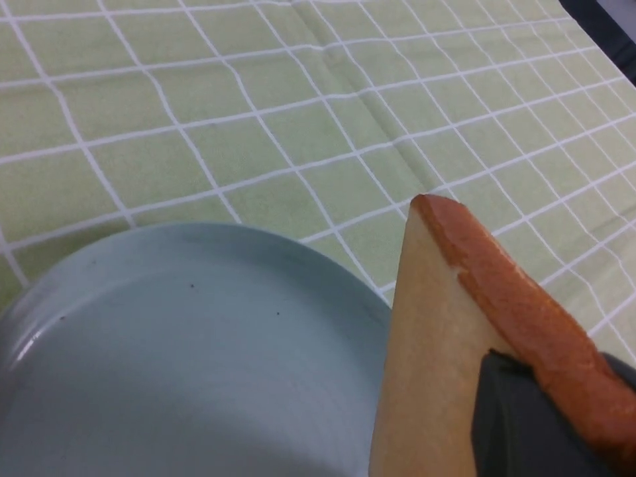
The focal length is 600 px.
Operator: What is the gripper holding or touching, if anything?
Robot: A tan, bread-like slice with a reddish-brown edge
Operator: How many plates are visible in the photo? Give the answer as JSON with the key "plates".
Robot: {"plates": 1}
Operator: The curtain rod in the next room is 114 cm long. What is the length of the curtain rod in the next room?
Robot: 114 cm
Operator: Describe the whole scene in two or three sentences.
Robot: A round, grey-blue plate lies on a pale green surface patterned with a grid of white lines. At the lower right, dark gripper parts hold a tan, bread-like slice with a reddish-brown edge. Another dark shape shows at the top right corner.
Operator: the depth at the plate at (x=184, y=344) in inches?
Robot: ~9.0 inches
